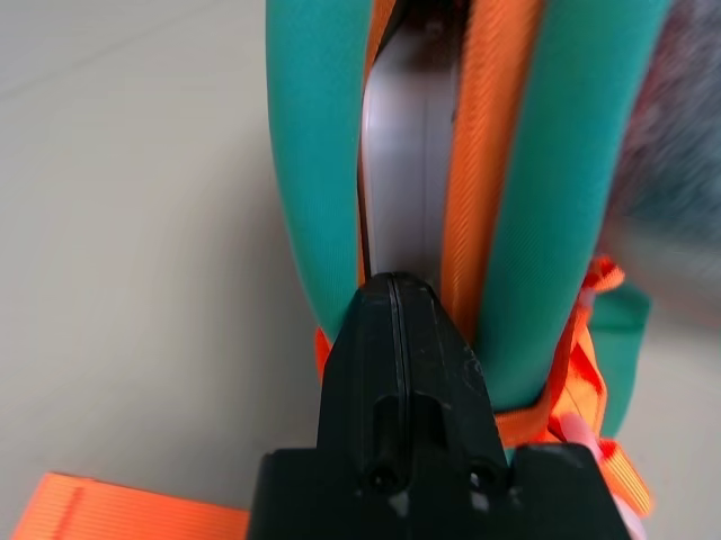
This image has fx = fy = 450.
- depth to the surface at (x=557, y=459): 64 mm
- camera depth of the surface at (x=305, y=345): 232 mm
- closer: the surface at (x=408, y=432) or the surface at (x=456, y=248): The surface at (x=408, y=432)
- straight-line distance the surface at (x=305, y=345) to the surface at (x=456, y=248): 151 mm
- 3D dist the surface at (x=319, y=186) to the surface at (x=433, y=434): 52 mm
